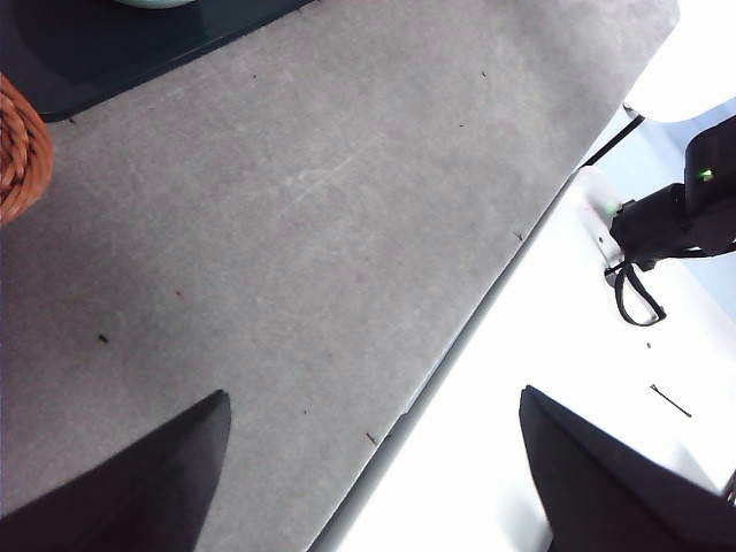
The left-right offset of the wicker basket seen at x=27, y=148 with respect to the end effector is 14.3 cm left.
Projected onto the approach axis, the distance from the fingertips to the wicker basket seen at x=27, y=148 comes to 11.2 cm.
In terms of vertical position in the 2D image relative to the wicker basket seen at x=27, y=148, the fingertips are further down.
